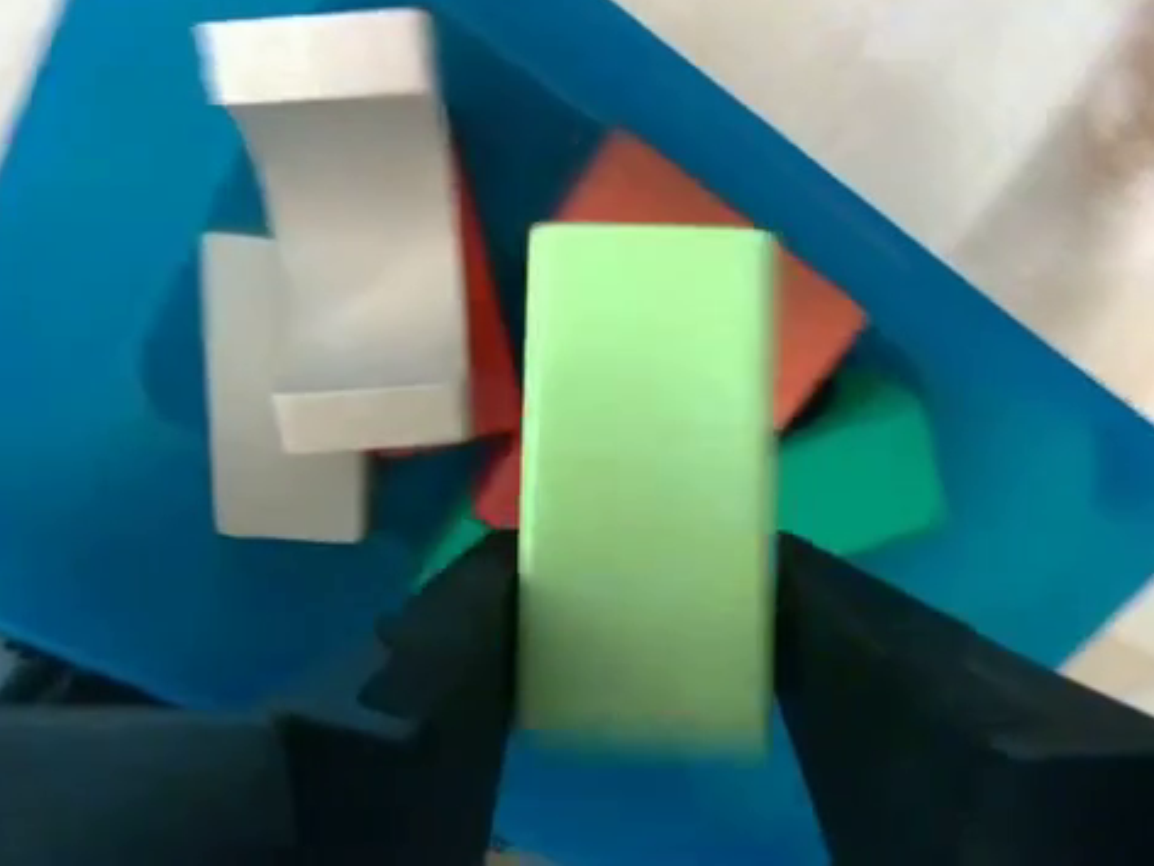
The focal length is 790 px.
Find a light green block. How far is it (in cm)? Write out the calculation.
Position in the image: (650, 479)
Edges: (642, 750), (652, 226)
Apparent size = sqrt((652 - 642)^2 + (750 - 226)^2) = 524 px
Actual size ≈ 5.9 cm
Distance = focal length * actual size / apparent size = 790 * 5.9 / 524 = 8.9 cm
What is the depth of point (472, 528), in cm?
15.7
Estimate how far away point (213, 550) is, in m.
0.162
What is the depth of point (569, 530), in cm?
8.9
